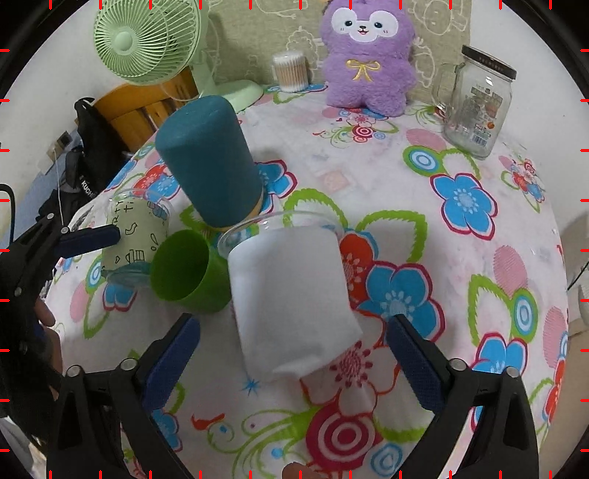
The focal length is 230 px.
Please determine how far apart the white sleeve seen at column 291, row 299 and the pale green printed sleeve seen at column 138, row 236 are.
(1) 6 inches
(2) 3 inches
(1) 6 inches
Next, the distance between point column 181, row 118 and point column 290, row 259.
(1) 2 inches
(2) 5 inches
(2) 5 inches
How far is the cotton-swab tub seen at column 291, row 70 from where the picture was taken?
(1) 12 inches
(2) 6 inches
(1) 12 inches
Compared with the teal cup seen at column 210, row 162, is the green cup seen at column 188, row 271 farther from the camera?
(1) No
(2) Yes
(2) Yes
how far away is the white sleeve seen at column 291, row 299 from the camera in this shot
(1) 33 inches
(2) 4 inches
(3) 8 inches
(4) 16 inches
(2) 4 inches
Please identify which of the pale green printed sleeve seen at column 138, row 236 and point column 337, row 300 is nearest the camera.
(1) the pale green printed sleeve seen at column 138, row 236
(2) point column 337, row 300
(2) point column 337, row 300
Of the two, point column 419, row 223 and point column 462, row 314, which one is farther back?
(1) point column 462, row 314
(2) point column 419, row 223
(2) point column 419, row 223
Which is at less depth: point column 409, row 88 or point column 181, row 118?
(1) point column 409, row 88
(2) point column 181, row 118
(2) point column 181, row 118
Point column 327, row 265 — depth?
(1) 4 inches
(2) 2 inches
(1) 4 inches
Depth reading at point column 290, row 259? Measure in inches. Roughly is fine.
4 inches.
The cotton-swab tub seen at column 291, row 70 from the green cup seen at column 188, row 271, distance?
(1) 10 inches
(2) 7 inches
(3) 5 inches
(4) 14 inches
(4) 14 inches
